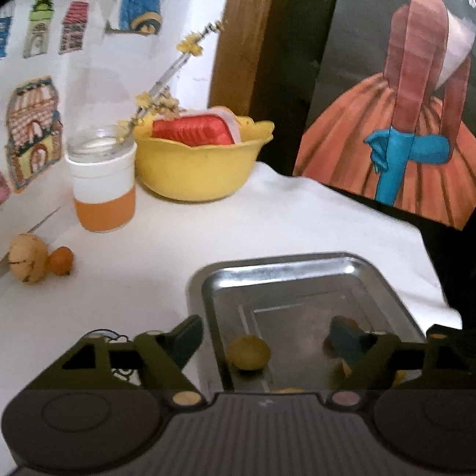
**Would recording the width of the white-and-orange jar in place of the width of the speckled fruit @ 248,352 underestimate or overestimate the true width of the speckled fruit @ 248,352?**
overestimate

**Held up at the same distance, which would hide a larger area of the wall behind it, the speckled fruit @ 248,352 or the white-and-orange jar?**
the white-and-orange jar

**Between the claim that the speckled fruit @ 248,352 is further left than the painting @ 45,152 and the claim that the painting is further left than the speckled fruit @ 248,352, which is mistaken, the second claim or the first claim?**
the first claim

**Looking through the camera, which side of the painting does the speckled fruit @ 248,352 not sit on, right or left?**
left

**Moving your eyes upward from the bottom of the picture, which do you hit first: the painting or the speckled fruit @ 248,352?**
the speckled fruit

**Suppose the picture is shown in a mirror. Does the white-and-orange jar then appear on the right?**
yes

